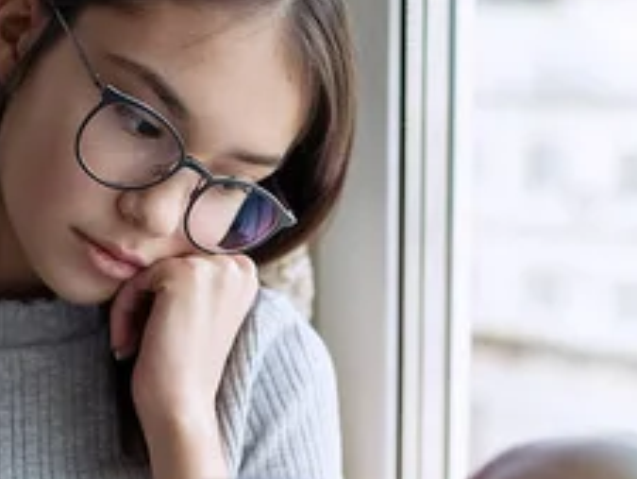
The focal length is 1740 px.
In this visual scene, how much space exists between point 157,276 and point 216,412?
0.09 m

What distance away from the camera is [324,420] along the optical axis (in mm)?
1075

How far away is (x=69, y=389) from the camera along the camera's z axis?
1.05m

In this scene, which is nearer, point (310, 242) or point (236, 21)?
point (236, 21)

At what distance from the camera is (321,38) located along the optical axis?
1.00 m

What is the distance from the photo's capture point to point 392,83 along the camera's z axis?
46.5 inches

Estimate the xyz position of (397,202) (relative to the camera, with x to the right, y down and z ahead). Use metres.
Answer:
(0.05, -0.03, 1.20)

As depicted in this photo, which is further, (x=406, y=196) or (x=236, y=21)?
(x=406, y=196)

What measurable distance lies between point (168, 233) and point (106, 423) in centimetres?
14

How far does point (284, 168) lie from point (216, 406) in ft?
0.49

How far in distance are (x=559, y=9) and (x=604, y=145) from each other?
9 cm

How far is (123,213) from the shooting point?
957 mm

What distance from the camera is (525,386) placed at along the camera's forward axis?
47.3 inches

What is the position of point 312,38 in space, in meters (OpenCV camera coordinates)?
(0.00, -0.12, 1.00)

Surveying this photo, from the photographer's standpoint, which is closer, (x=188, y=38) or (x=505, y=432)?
(x=188, y=38)

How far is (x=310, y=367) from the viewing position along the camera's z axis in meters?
1.07

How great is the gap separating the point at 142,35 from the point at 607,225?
354 mm

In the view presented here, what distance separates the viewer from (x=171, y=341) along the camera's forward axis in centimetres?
99

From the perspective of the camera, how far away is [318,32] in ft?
3.29

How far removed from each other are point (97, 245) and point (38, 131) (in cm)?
7

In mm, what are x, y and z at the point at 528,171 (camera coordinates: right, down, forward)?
(142, -46, 1169)
